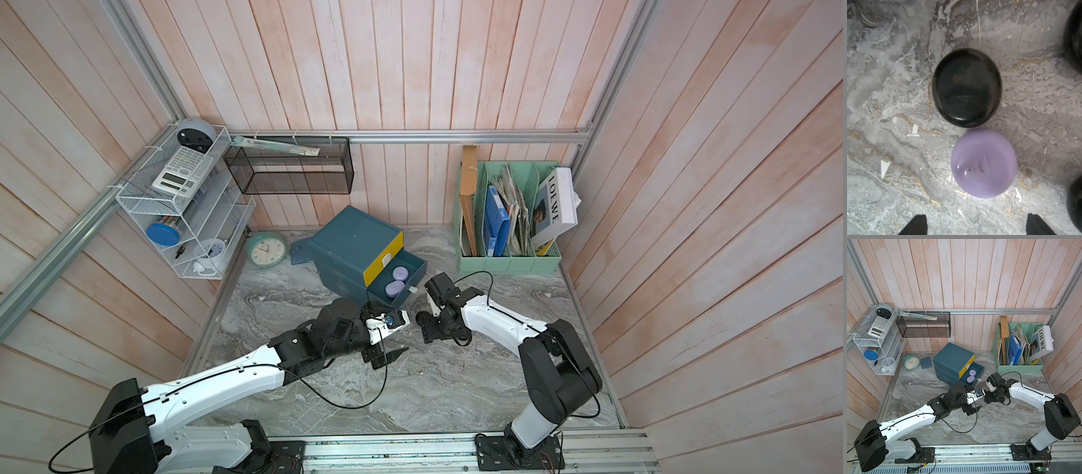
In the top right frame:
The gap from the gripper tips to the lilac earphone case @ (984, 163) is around 3.4 cm.
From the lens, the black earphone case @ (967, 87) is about 10.2 cm away.
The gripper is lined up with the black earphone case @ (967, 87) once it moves 0.8 cm to the left and 6.7 cm up.
